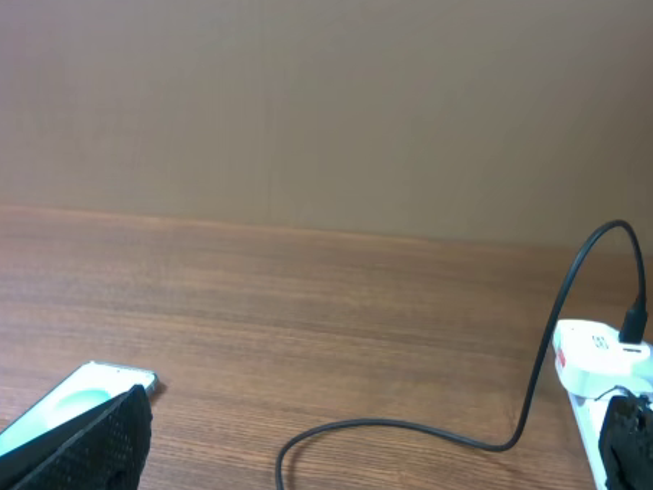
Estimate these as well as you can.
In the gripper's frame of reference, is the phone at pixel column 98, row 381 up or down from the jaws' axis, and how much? down: 17.1 cm
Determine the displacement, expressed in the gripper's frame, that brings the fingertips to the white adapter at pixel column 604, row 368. right: 15.8 cm / down: 14.3 cm / forward: 19.1 cm
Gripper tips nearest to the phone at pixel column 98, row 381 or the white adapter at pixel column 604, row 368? the white adapter
